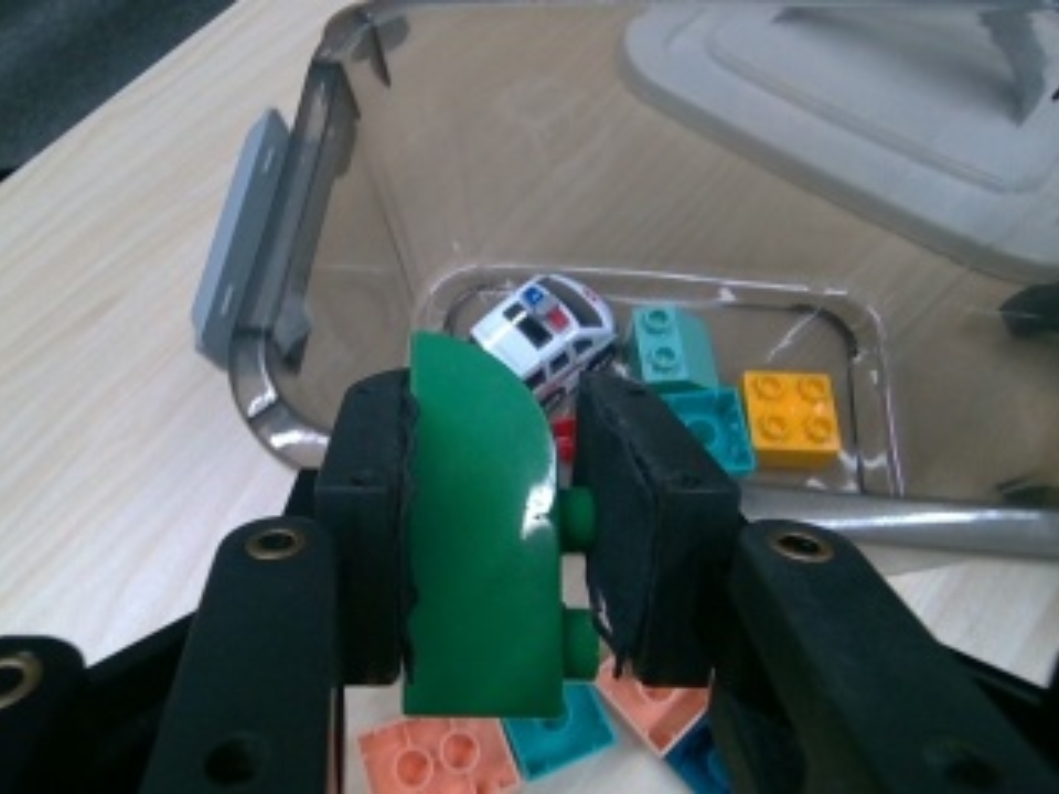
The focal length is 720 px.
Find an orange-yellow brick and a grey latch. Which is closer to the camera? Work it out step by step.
Orange-yellow brick: pixel (795, 411), depth ≈ 26.5 cm
Grey latch: pixel (236, 249), depth ≈ 21.0 cm
Compare the depths: 21.0 < 26.5
Closer: grey latch
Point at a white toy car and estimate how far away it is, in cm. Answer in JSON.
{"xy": [551, 325], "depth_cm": 27.0}
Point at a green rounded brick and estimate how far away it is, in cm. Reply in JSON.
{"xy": [484, 534], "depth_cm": 9.2}
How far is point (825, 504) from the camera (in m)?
0.15
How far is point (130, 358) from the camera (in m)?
0.34
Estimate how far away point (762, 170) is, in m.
0.34
